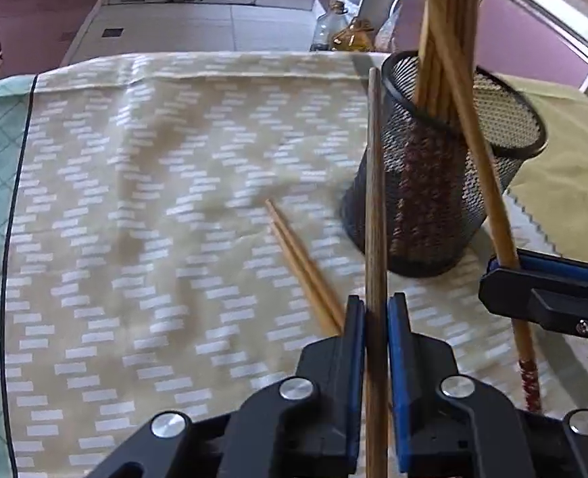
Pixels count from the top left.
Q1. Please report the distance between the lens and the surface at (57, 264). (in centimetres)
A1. approximately 19.2 centimetres

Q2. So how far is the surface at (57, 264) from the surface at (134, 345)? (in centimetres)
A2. approximately 6.2 centimetres

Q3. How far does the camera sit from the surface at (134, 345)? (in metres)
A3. approximately 0.177 metres

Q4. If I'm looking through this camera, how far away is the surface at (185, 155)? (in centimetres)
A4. approximately 25.7 centimetres

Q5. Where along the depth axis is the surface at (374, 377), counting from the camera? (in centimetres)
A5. approximately 11.6 centimetres

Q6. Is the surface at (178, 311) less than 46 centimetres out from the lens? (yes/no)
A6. yes

